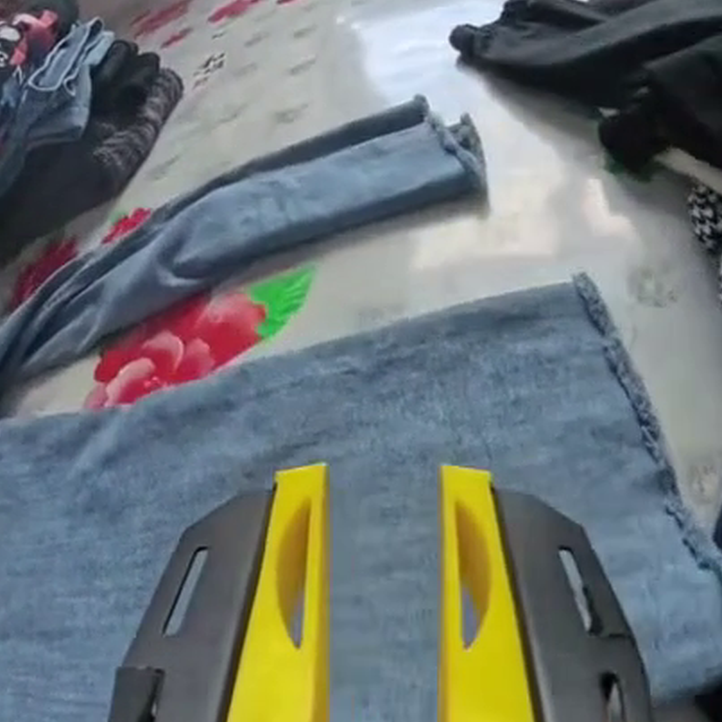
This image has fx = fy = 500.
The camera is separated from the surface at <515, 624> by 70 millimeters.
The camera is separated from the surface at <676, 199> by 373 millimeters.
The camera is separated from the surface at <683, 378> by 292 millimeters.
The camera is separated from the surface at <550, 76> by 461 millimeters.
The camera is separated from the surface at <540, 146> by 451 millimeters.
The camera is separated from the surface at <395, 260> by 418 millimeters.
